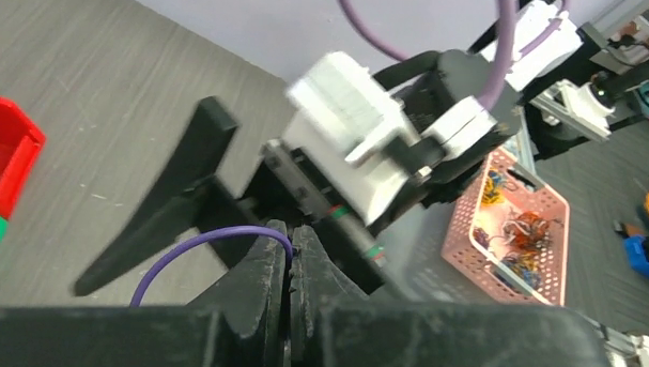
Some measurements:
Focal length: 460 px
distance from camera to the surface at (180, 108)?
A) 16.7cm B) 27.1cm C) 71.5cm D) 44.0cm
C) 71.5cm
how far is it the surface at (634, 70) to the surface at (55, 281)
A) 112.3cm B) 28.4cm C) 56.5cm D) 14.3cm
A) 112.3cm
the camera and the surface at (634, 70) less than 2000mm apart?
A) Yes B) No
A) Yes
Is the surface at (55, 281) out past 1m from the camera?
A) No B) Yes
A) No
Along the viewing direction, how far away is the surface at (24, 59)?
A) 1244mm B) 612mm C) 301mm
B) 612mm
